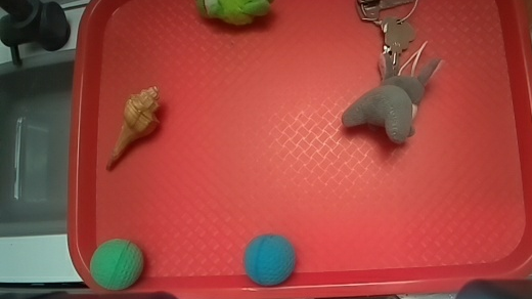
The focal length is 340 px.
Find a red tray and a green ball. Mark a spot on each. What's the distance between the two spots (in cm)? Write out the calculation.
Red tray: pixel (251, 155), depth: about 30.1 cm
Green ball: pixel (117, 262), depth: about 26.2 cm
Offset across the image: about 13.4 cm
Depth offset = 30.1 - 26.2 = 3.9 cm
Distance = sqrt(offset across the image^2 + depth offset^2) = sqrt(13.4^2 + 3.9^2) = 14.0 cm
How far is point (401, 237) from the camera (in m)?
0.29
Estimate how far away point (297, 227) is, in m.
0.29
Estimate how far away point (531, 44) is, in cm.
29.0
